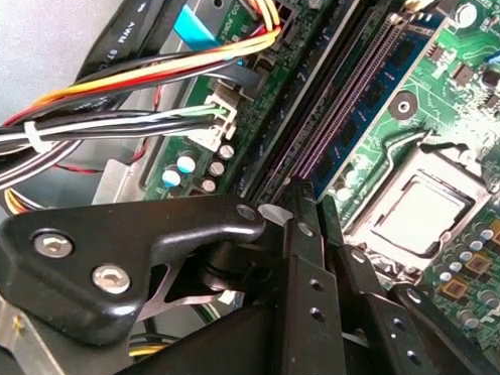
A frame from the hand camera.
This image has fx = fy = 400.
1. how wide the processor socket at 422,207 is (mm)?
55
